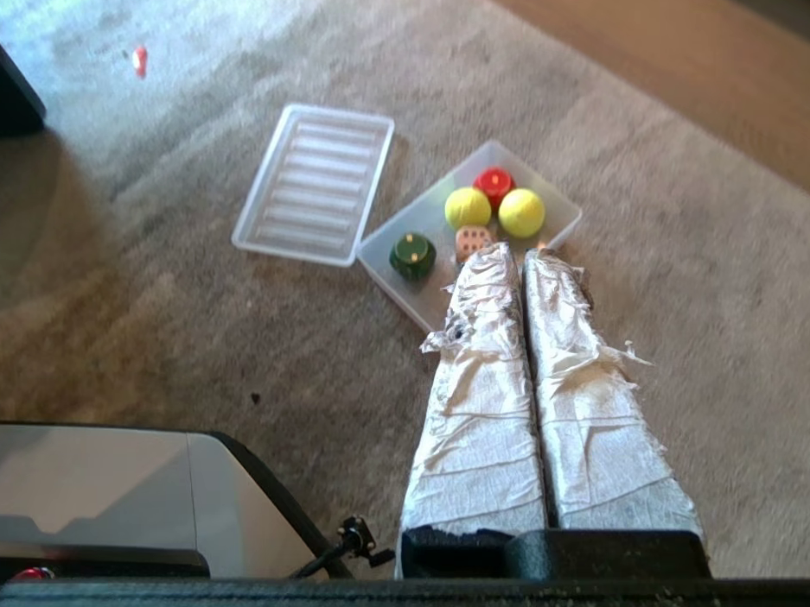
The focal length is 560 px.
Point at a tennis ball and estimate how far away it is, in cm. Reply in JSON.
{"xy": [523, 206], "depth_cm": 76.9}
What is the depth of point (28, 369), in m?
0.736
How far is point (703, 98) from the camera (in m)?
0.935
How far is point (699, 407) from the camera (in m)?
0.726
